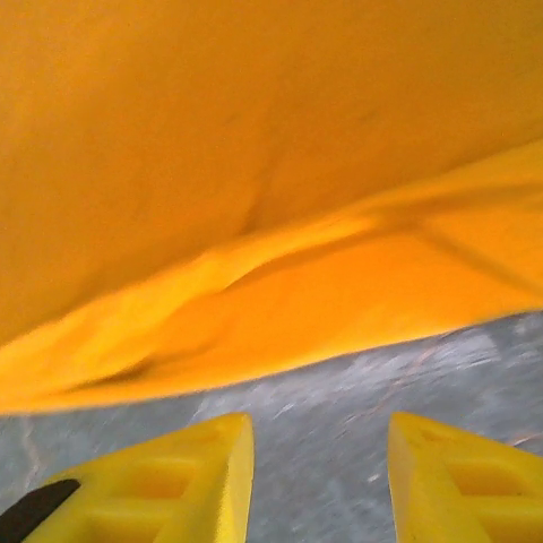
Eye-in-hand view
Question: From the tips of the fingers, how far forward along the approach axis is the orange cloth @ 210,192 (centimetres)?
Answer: Approx. 12.4 cm.

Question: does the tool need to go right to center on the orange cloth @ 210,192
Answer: Nope

